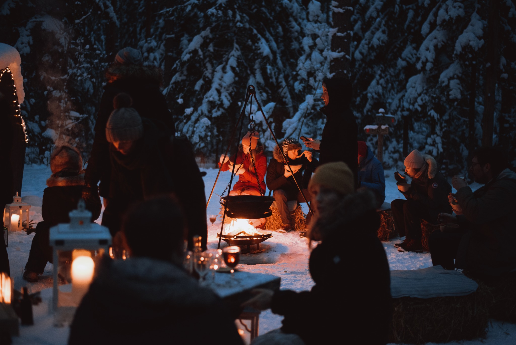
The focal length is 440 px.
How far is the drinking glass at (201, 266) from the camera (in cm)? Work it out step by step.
Edge pixels: (200, 252), (202, 281)
Actual span ≈ 17.1 cm
Apparent span = √((202 − 200)² + (281 − 252)²) = 29 px
Depth = focal length × actual span / apparent span = 440 × 17.1 / 29 = 259.4 cm
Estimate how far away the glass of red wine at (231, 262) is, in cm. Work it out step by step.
Edge pixels: (232, 246), (232, 277)
Actual span ≈ 20.1 cm
Apparent span = 277 − 246 = 31 px
Depth = focal length × actual span / apparent span = 440 × 20.1 / 31 = 285.3 cm
